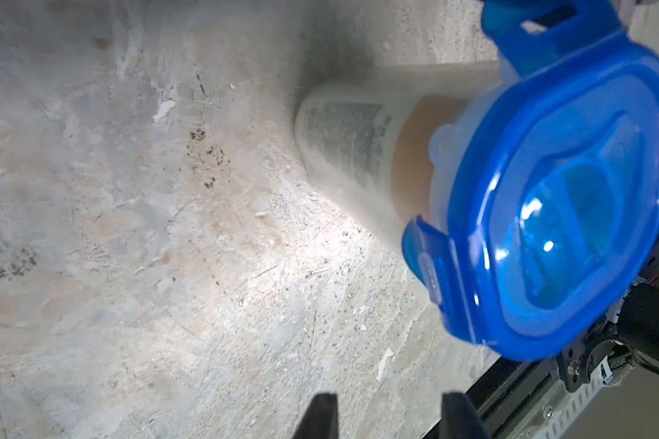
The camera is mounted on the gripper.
Prompt: Compared with the jaws, is the blue lid on the left or the right?
a. left
b. right
Response: b. right

Prompt: How far must I push the gripper forward so the fingertips line up with the blue lid in centimetres?
Response: 3.2 cm

Prompt: How far is the blue lid displaced vertically from the end effector's aim, in the end effector frame?
a. up: 4.6 cm
b. down: 4.6 cm
Response: a. up: 4.6 cm

